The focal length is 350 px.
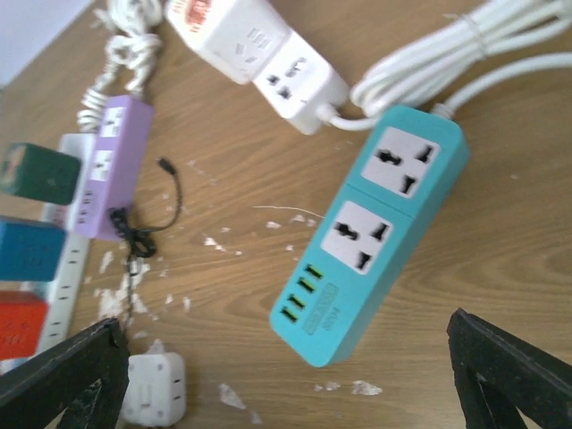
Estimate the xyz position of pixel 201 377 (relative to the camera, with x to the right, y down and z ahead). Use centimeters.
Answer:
(-7.0, 13.2, 28.5)

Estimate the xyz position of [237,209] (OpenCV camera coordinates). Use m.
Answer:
(-0.043, -0.005, 0.298)

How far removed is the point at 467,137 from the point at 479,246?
0.066 meters

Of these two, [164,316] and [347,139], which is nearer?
[347,139]

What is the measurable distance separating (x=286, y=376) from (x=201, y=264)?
0.396 ft

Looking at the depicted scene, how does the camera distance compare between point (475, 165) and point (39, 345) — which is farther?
point (39, 345)

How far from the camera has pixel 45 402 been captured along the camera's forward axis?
64mm

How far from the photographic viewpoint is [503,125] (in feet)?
0.652

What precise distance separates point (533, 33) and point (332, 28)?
143mm

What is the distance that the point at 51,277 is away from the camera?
1.256 feet

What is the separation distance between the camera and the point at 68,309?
0.401 meters

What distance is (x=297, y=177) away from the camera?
270 mm

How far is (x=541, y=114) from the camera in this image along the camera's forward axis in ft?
0.622

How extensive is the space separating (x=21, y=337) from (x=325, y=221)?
0.362m

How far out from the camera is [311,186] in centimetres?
26.2

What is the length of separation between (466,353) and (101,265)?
0.402 meters

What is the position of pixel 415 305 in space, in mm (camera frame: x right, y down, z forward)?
(76, 53, 207)

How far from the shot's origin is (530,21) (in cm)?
18.0

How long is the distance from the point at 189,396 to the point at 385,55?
307 millimetres

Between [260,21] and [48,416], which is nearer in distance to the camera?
[48,416]

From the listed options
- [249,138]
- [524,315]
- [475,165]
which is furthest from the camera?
[249,138]

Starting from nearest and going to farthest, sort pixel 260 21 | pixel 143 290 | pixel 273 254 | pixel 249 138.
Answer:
pixel 260 21 < pixel 273 254 < pixel 249 138 < pixel 143 290

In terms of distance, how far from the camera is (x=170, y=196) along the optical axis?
350mm
